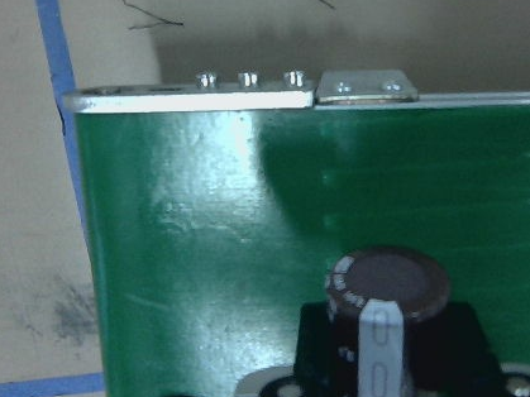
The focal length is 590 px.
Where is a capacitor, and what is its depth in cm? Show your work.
Location: (388, 291)
Edge pixels: (330, 338), (440, 338)
Apparent span = 440 - 330 = 110 px
Real span ≈ 2.6 cm
Depth = focal length · real span / apparent span = 590 · 2.6 / 110 = 13.9 cm
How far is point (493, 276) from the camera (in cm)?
19.7
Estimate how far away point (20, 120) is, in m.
0.261
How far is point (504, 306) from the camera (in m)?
0.198
